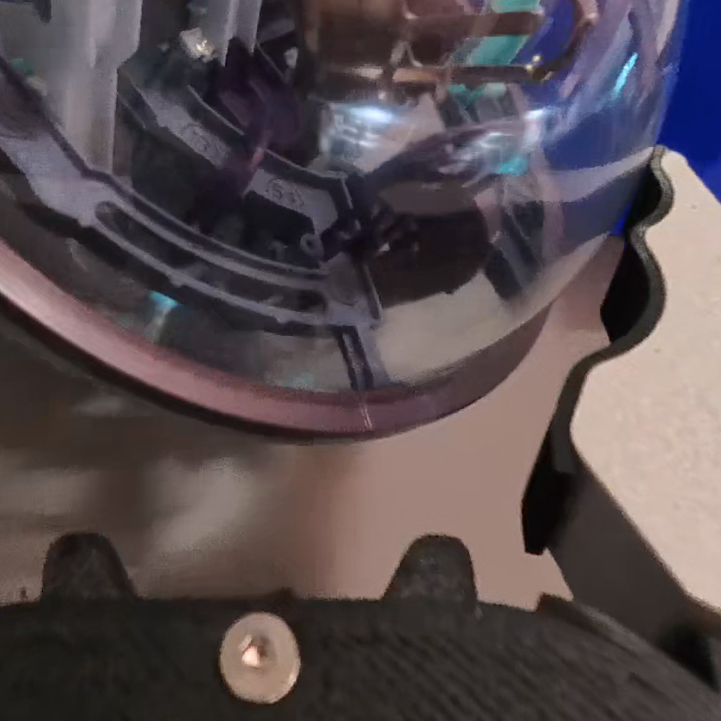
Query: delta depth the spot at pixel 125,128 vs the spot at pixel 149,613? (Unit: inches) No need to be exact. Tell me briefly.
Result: I'd say 1 in.
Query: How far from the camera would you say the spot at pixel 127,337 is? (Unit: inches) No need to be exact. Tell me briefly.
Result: Looks like 4 in.
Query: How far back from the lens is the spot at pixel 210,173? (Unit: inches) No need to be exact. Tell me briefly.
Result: 4 in, roughly.
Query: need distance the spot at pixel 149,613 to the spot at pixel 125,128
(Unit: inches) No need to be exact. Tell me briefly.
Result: Estimated: 2 in.
